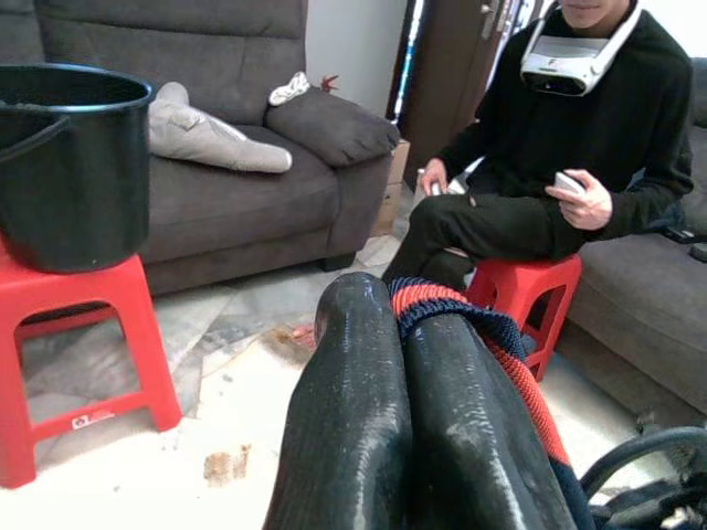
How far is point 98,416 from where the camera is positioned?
0.881m

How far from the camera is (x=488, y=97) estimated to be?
1.108m

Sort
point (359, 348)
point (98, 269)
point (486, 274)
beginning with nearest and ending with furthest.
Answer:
point (359, 348), point (98, 269), point (486, 274)

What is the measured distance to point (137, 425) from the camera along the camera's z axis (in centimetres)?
98.8

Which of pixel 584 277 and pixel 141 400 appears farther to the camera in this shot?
pixel 584 277

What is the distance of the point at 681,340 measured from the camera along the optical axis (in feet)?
3.499

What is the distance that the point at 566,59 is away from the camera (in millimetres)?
904

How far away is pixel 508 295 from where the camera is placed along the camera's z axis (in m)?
1.035

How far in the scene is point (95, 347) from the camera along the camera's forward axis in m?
1.144

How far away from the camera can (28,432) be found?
32.02 inches

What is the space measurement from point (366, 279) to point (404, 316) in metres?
0.011

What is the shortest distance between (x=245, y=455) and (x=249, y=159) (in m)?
0.756

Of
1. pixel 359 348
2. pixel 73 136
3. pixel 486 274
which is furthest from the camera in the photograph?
pixel 486 274

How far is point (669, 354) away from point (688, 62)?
26.18 inches

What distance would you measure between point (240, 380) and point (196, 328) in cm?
23.1

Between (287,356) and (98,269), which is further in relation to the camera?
(287,356)

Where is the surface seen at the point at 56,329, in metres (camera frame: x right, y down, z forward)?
(-0.726, 0.149, 1.082)

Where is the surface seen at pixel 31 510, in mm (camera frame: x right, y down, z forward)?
(-590, 441, 818)

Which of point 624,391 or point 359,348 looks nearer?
point 359,348

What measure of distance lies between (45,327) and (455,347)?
1.249m

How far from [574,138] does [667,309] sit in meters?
0.500

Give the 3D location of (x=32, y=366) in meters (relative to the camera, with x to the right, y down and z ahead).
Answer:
(-0.773, 0.234, 1.068)

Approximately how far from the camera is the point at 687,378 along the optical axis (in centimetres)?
107.3
